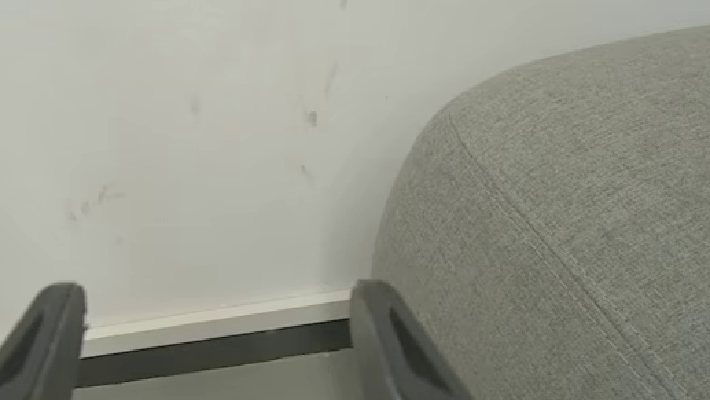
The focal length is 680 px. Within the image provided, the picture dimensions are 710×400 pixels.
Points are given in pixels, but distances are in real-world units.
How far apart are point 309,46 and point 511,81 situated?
6.82 inches

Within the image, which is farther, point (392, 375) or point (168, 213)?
point (168, 213)

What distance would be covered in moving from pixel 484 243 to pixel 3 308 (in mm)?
452

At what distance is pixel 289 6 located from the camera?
1.604ft

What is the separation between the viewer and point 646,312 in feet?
0.780

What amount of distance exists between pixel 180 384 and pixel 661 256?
492 mm

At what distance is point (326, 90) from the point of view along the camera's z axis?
0.524 metres

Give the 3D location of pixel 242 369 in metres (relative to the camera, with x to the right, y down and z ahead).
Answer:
(-0.110, 0.167, 0.642)

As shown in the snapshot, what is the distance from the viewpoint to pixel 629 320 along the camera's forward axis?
0.239m

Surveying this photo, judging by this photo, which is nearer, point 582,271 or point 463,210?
point 582,271

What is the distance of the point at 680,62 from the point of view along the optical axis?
35.7 cm

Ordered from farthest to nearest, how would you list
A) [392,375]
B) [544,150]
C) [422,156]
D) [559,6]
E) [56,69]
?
[559,6] > [56,69] > [422,156] > [544,150] > [392,375]

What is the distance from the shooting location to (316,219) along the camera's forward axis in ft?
1.895

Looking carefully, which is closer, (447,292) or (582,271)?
(582,271)

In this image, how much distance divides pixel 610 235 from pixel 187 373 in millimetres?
473

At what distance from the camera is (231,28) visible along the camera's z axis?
48.6 cm

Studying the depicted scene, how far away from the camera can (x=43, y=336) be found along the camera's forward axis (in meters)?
0.090

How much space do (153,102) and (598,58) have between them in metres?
0.300

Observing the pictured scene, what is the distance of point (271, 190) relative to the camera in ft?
1.821

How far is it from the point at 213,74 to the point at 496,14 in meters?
0.210

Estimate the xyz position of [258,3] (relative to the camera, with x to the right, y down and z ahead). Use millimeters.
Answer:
(-69, -138, 483)

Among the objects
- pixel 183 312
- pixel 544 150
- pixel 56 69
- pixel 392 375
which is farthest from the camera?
pixel 183 312

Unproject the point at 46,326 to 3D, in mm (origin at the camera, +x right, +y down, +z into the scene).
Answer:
(-46, 18, 92)
